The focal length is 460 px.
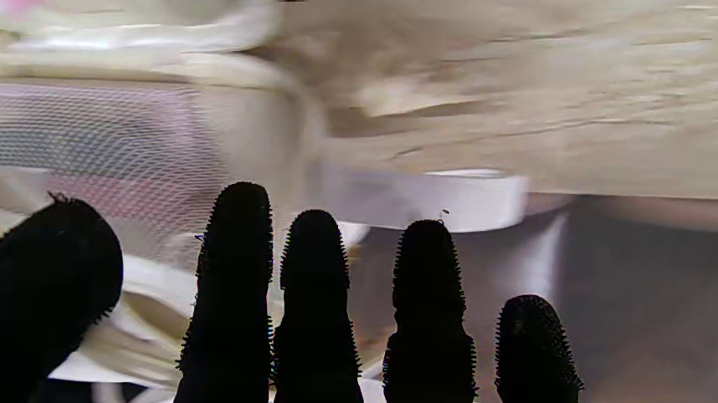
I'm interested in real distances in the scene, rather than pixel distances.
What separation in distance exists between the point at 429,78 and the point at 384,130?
98mm

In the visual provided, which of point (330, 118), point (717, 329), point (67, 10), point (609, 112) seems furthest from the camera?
point (717, 329)

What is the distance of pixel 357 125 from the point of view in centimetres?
31.4

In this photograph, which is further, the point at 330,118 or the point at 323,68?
the point at 330,118

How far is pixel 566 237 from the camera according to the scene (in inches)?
18.64

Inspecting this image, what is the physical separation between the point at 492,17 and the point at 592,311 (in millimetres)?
370

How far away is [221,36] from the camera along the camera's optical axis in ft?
0.650

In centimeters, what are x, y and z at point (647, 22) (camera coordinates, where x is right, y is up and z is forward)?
(9.8, 6.1, 16.5)

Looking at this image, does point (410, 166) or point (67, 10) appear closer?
point (67, 10)

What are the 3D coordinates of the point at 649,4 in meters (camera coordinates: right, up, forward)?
(0.092, 0.062, 0.153)

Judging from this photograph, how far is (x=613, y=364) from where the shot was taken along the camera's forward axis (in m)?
0.428

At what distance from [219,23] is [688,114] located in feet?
0.763

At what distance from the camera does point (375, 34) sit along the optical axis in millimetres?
185

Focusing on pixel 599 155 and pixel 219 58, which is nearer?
pixel 219 58

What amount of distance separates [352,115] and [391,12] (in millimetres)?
127

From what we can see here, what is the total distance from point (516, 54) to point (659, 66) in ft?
0.193

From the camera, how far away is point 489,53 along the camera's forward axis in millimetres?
191

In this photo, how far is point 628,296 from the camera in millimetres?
440

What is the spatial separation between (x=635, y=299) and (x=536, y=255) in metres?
0.092

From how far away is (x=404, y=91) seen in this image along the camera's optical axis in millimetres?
243

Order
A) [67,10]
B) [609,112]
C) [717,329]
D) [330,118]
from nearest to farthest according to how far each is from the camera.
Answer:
[67,10] → [609,112] → [330,118] → [717,329]

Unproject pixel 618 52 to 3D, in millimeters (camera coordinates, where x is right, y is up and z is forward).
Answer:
(100, 57, 185)

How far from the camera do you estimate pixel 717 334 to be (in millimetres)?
409
